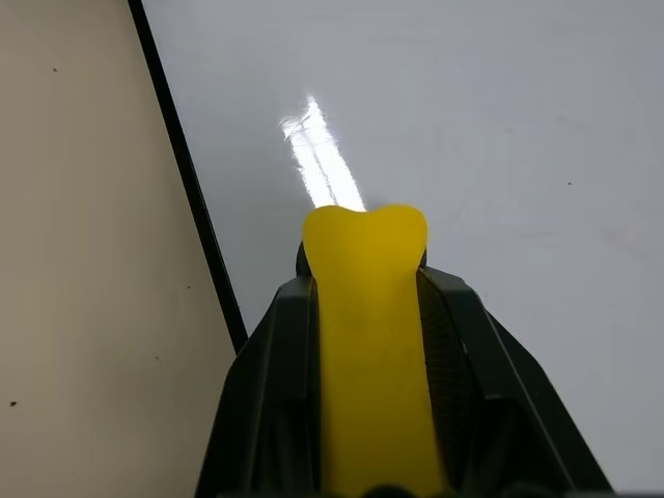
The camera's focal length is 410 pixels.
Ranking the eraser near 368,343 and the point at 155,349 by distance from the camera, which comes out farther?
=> the point at 155,349
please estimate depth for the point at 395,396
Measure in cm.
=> about 7.9cm
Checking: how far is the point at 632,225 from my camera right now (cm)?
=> about 12.3cm
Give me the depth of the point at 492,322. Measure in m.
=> about 0.074m
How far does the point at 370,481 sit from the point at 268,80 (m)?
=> about 0.118m
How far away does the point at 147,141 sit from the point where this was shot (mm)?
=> about 135mm
